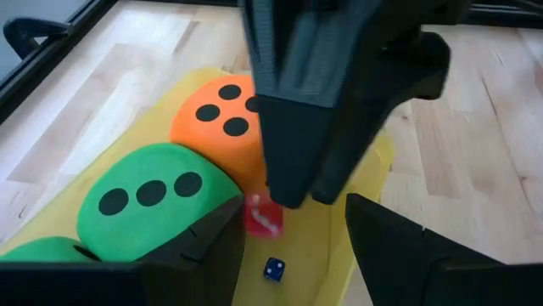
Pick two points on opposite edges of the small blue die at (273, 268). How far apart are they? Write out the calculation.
True size: about 1.6 cm
Endpoints: (270, 280), (277, 259)
Apparent size = sqrt((277 - 270)^2 + (280 - 259)^2) = 22 px
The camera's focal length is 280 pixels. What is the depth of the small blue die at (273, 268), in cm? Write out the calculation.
Distance = focal length * true size / apparent size = 280 * 1.6 / 22 = 20.4 cm
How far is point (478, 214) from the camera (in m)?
0.24
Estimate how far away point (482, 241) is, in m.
0.22
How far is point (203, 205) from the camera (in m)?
0.16
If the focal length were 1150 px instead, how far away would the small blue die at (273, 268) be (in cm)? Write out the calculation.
Distance = focal length * true size / apparent size = 1150 * 1.6 / 22 = 83.6 cm
